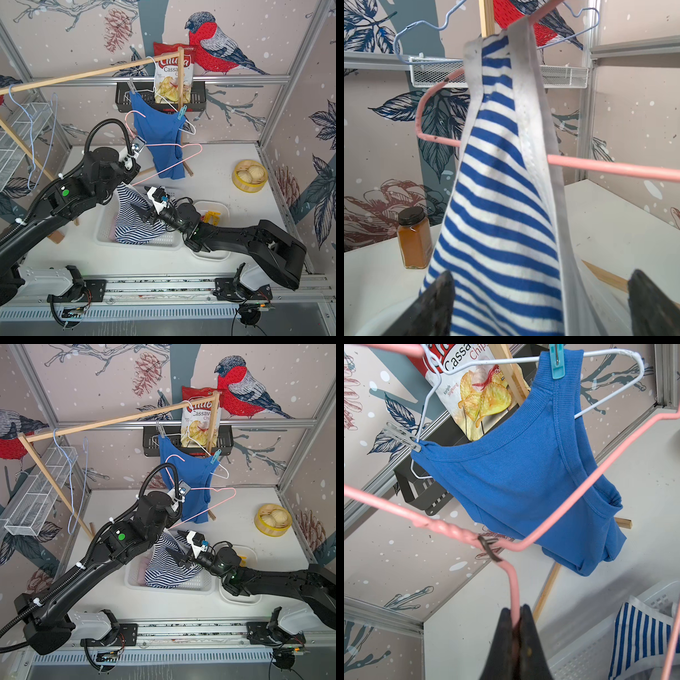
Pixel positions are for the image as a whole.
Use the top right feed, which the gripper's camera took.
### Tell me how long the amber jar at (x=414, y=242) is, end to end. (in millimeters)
113

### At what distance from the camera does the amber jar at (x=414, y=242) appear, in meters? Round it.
0.41

